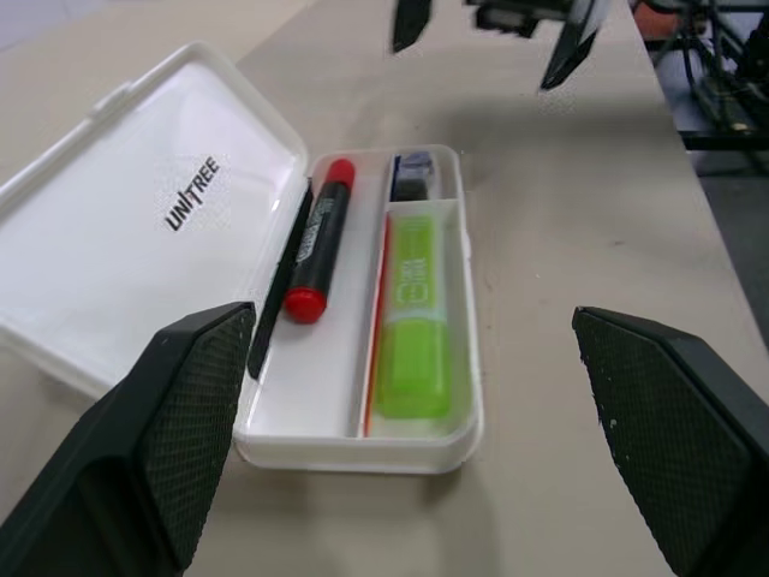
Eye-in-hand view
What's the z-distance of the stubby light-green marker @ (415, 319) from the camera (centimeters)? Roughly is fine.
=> 18 centimeters.
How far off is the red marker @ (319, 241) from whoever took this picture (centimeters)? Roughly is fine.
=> 23 centimeters.
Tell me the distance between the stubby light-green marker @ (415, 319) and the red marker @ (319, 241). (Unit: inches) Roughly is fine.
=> 3 inches.
